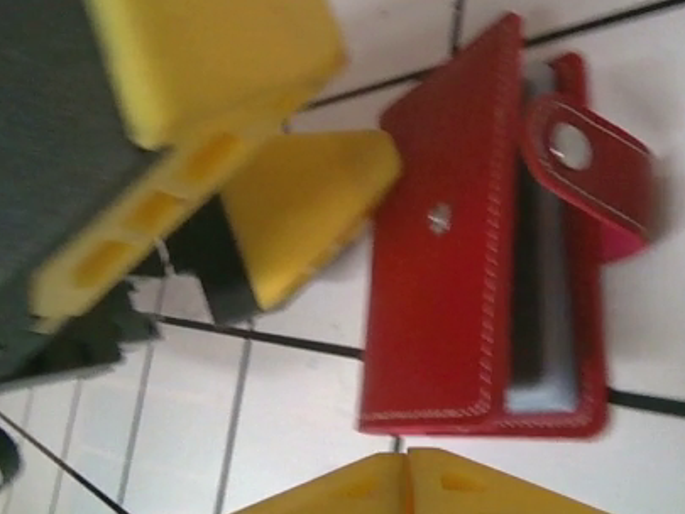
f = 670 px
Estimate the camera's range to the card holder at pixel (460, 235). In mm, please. 159
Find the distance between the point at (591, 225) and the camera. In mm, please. 162
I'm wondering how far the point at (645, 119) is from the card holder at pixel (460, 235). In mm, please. 56
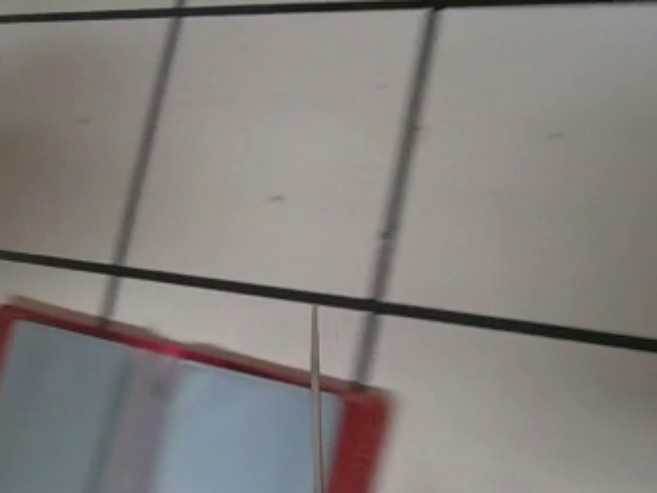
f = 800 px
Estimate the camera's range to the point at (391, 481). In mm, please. 227
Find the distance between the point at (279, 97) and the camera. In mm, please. 278
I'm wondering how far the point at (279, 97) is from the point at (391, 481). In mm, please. 134
